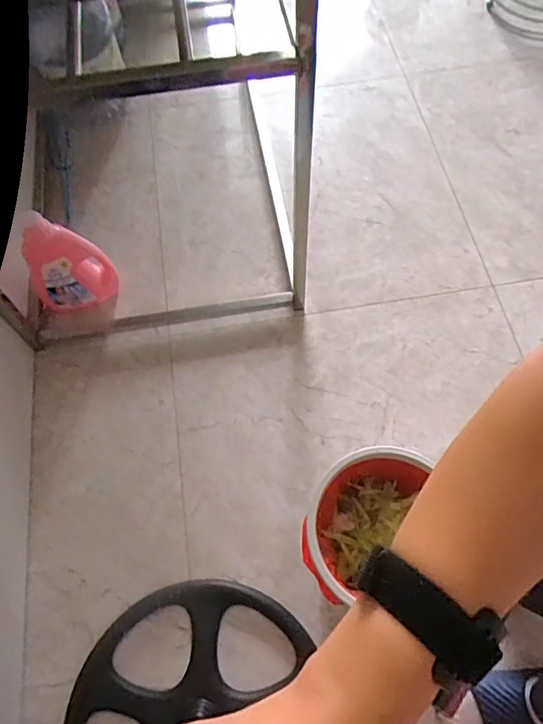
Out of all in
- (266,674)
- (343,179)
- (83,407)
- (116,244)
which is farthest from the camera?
(343,179)

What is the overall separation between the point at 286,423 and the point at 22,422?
0.574 meters

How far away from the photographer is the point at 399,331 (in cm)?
123.7

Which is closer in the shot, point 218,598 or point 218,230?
point 218,598

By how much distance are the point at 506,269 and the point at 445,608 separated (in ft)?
4.183

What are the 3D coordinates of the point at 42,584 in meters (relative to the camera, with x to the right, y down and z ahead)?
(-0.435, 0.423, 0.994)

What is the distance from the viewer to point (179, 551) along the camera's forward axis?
40.46 inches

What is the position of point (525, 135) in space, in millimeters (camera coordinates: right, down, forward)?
(726, -648, 1493)

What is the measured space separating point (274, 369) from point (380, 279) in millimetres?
358

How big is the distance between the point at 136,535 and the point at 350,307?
0.705 m

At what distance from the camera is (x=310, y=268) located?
1261mm

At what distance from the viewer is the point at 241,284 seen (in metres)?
1.296

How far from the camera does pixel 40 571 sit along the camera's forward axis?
1001mm

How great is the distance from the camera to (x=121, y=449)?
1.112 meters

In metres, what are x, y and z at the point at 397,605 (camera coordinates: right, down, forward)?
(0.051, 0.099, 0.212)

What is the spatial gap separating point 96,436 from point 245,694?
0.577 metres

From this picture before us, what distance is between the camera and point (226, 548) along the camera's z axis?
1020mm

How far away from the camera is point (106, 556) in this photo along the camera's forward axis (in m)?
1.021

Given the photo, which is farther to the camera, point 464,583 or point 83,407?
point 83,407

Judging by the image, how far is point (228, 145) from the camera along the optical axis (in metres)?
1.568

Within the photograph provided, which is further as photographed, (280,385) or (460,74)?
(460,74)

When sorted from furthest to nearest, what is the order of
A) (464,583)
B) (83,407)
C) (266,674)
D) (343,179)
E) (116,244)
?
(343,179), (116,244), (83,407), (266,674), (464,583)

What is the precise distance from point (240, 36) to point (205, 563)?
1722 millimetres
